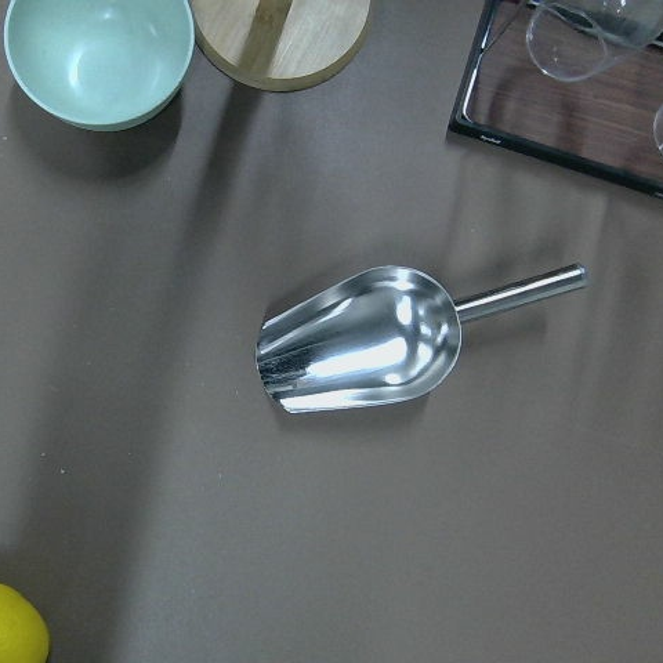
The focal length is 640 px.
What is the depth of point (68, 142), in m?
0.502
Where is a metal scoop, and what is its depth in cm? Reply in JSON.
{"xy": [358, 343], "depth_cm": 47.2}
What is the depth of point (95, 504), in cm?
47.6
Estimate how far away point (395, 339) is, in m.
0.472
